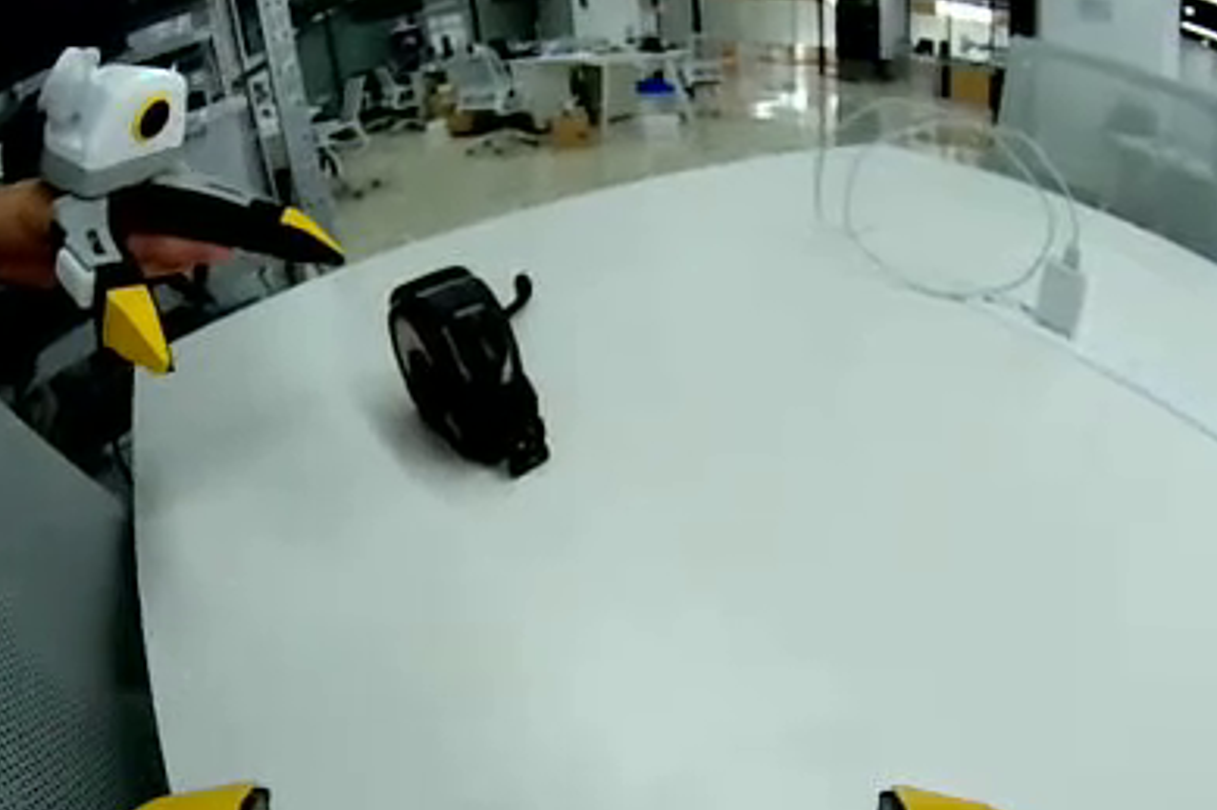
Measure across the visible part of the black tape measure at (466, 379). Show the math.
True size: about 9.8 cm
Opposite edges: (455, 267), (474, 456)
Apparent size = sqrt((474 - 455)^2 + (456 - 267)^2) = 190 px
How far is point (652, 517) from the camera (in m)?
0.286
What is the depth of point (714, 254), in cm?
52.1
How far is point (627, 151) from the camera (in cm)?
375.1
